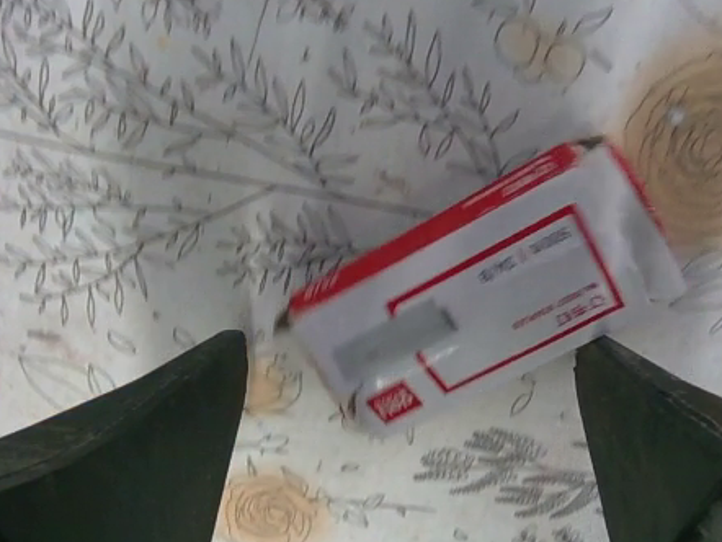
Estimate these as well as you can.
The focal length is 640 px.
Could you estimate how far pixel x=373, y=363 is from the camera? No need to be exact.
0.14 m
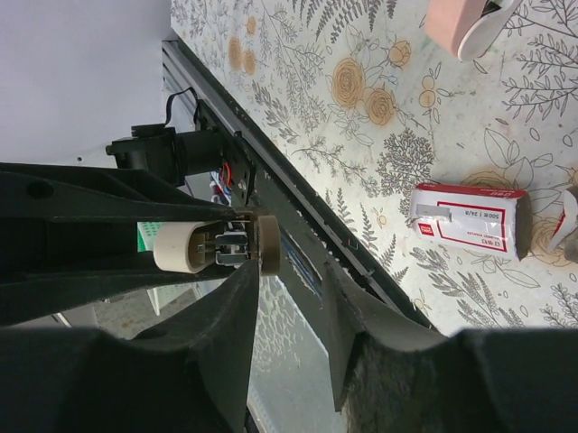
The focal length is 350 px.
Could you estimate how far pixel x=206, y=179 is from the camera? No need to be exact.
0.65 m
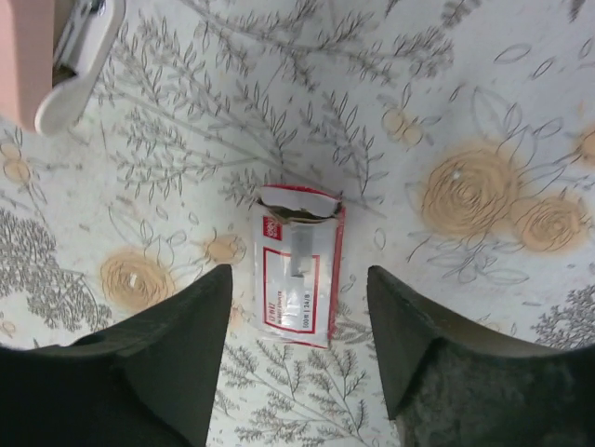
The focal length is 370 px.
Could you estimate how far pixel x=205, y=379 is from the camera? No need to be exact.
0.11 m
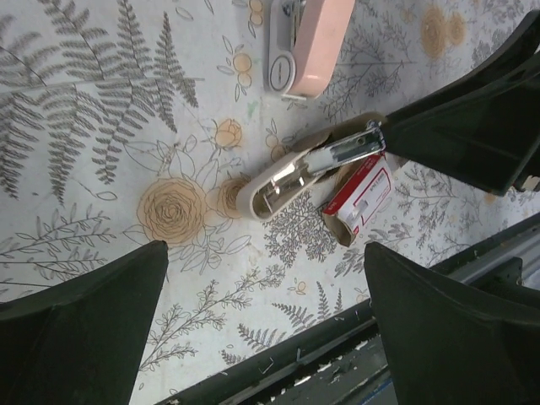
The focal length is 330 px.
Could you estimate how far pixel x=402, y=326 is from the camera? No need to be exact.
0.11 m
